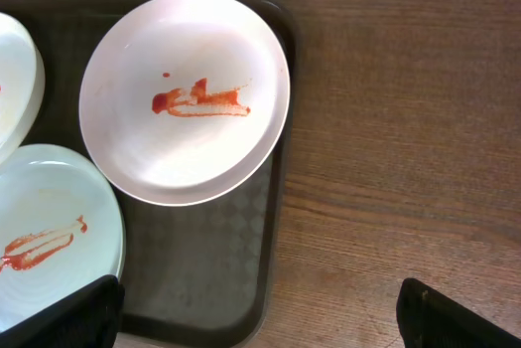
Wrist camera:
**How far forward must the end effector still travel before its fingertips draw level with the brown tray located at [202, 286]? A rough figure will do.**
14 centimeters

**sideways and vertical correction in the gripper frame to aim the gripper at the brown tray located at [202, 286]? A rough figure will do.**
left 5 centimeters, then down 13 centimeters

